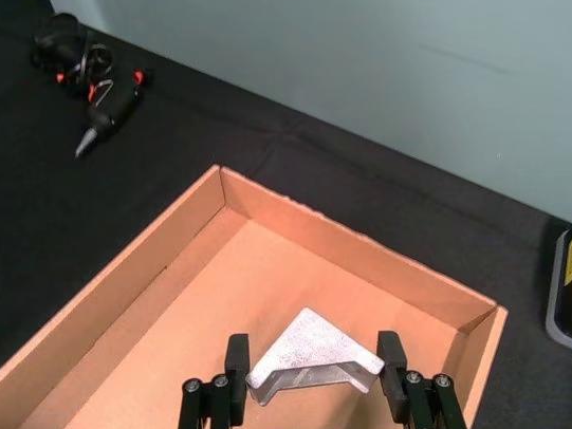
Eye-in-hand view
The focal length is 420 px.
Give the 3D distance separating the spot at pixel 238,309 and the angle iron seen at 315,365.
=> About 0.12 metres.
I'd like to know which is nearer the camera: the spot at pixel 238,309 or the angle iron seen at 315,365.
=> The angle iron seen at 315,365.
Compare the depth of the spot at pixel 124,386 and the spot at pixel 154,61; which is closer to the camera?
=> The spot at pixel 124,386.
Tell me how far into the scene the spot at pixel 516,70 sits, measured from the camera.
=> About 0.52 metres.
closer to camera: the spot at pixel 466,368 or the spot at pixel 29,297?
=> The spot at pixel 466,368.
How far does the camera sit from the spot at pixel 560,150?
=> About 0.55 metres.
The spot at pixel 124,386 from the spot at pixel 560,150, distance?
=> About 0.59 metres.
